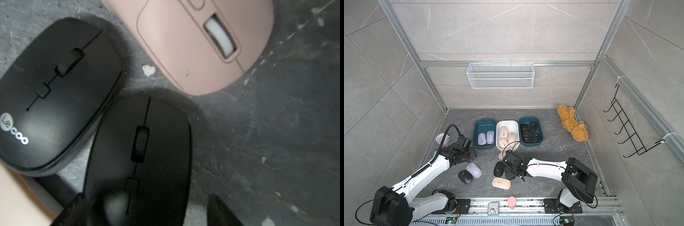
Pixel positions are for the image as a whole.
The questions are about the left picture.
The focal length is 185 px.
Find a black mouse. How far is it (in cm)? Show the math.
Pixel: (140, 175)
Edges: (85, 174), (190, 182)
Size in the image = √((190 - 85)² + (182 - 174)²) = 105 px
True size ≈ 5.7 cm
Depth = focal length × true size / size in the image = 185 × 5.7 / 105 = 10.0 cm
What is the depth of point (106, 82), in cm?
10.4
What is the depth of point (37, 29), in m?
0.13
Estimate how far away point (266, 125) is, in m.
0.11
